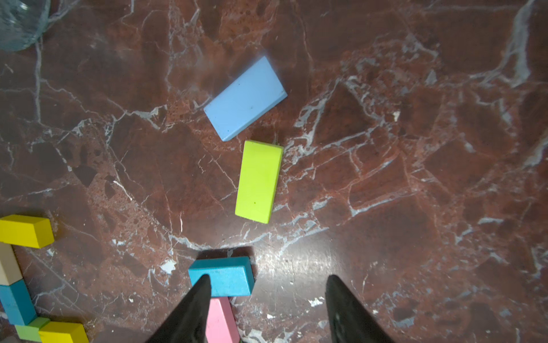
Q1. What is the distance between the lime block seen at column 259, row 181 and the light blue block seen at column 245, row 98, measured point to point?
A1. 6.0 centimeters

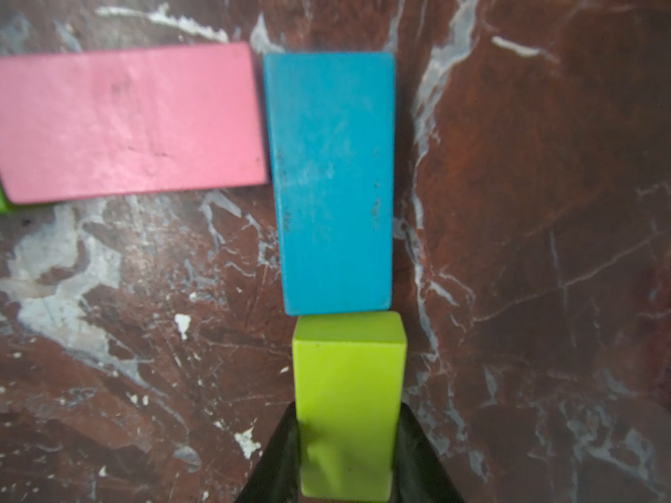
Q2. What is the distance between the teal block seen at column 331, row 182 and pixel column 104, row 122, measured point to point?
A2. 5.2 centimeters

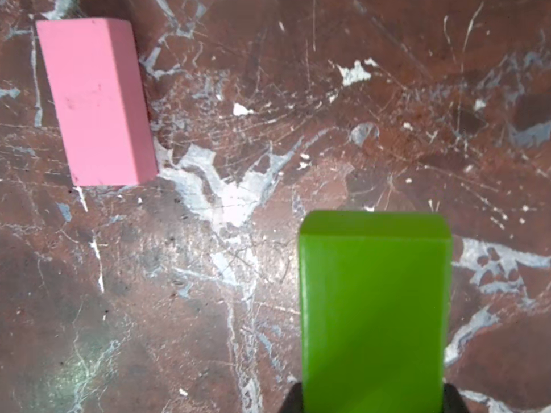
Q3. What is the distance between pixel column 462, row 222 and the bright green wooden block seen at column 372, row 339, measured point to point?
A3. 10.2 centimeters

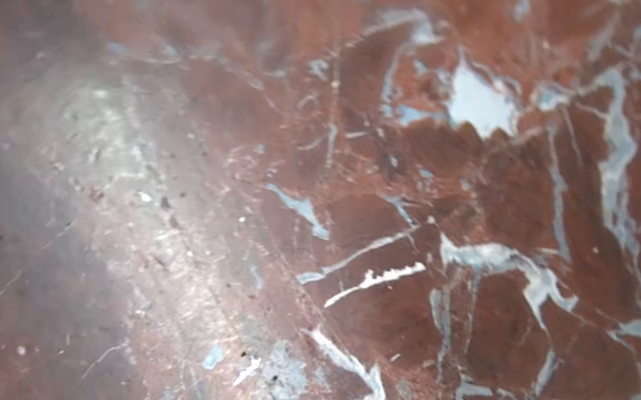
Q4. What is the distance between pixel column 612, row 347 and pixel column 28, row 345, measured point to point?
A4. 18.3 centimeters

